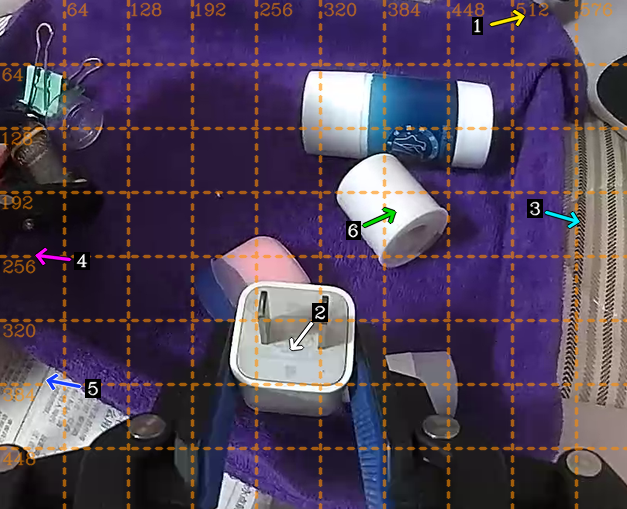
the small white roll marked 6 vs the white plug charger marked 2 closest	white plug charger
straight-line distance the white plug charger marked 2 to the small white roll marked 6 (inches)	3
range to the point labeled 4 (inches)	8
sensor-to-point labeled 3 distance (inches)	7
